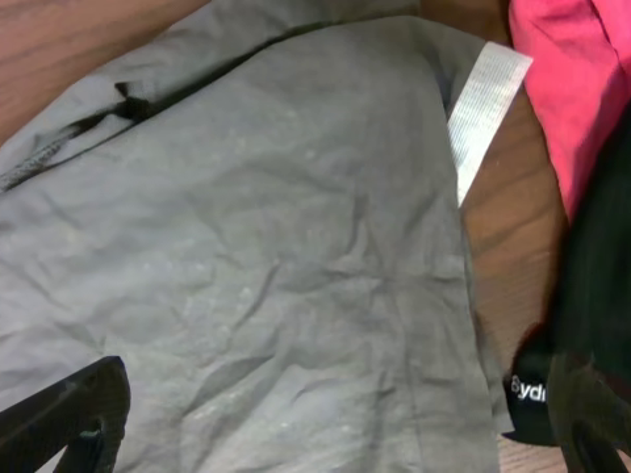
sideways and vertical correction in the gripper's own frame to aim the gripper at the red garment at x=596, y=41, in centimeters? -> It's 14.0 centimeters right and 7.2 centimeters up.
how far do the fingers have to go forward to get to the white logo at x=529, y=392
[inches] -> Looks like 4.8 inches.
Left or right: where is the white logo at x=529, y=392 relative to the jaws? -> Right, as far as I can tell.
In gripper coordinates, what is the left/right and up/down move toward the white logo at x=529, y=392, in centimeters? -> Shift 11.6 centimeters right and 12.0 centimeters down.
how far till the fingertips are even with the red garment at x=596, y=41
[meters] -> That'd be 0.179 meters.
